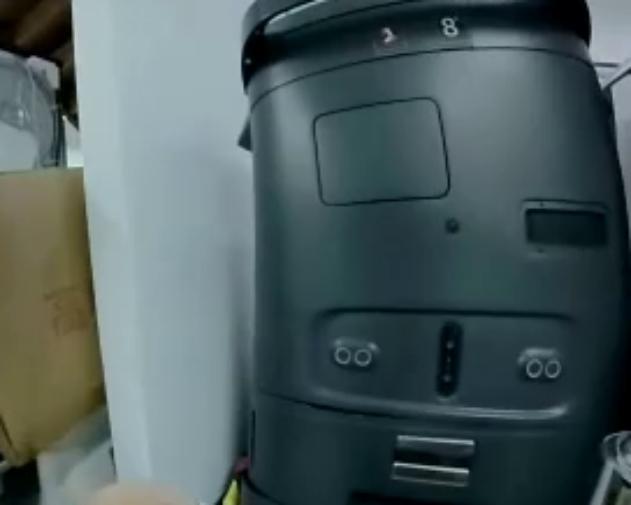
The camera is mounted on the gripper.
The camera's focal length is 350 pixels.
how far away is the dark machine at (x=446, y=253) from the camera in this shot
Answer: I'd estimate 46.0 cm.
